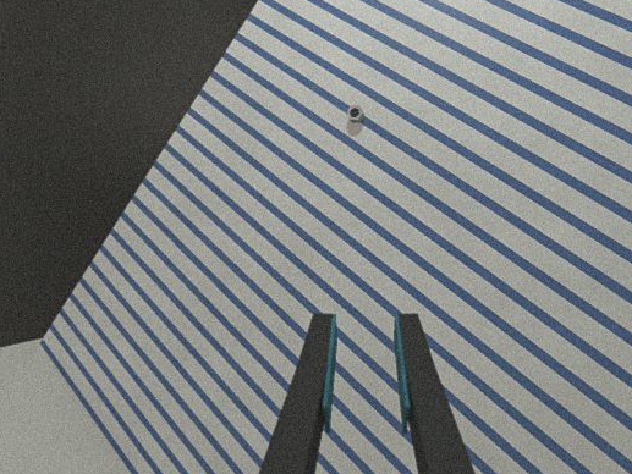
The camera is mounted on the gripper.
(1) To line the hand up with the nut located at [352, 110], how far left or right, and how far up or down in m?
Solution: 0.012 meters to the left / 0.016 meters up
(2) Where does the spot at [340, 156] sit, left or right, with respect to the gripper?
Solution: Left
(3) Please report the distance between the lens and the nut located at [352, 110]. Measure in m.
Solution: 0.348 meters
